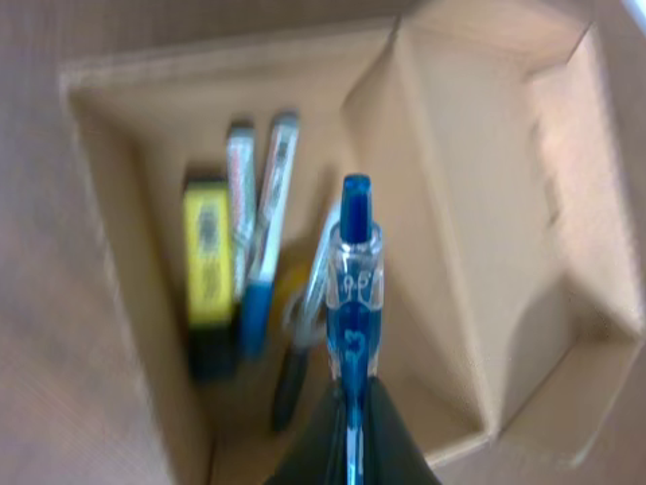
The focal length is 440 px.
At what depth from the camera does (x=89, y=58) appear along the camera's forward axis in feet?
0.848

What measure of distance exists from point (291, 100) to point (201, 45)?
0.231 ft

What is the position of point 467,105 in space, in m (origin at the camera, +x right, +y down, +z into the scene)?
(0.074, -0.070, 0.218)

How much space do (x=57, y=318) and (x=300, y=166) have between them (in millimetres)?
164

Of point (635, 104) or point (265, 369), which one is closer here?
point (265, 369)

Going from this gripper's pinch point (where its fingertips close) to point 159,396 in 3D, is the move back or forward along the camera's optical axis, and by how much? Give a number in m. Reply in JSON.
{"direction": "forward", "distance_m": 0.083}

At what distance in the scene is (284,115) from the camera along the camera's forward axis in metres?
0.271

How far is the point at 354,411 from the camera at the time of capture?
0.285 feet

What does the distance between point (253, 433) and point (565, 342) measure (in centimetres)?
19.8

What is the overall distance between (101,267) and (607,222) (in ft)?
0.993

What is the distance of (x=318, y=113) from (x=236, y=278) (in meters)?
0.115

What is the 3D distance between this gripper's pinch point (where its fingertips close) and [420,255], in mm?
140

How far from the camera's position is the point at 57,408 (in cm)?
25.6

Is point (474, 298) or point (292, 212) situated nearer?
point (474, 298)

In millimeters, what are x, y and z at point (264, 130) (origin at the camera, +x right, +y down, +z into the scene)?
(-35, -69, 272)

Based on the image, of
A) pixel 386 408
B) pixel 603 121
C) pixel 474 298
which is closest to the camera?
pixel 386 408

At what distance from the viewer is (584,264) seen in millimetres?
269

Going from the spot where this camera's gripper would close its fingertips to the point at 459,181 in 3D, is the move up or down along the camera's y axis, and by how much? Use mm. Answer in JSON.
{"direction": "up", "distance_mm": 64}

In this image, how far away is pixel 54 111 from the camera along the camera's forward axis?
0.255 metres

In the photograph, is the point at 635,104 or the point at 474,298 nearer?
the point at 474,298

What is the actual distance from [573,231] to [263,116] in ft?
0.685

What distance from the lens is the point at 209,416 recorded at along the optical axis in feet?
0.867

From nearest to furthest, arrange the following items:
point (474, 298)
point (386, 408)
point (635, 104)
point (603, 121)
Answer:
point (386, 408) → point (474, 298) → point (603, 121) → point (635, 104)

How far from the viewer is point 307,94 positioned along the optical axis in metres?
0.245

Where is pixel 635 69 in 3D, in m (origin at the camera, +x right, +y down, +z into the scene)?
(0.249, -0.138, 0.325)

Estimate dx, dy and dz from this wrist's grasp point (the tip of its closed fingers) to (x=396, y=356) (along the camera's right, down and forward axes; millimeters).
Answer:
(42, 41, 193)

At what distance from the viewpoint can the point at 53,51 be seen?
0.255 meters
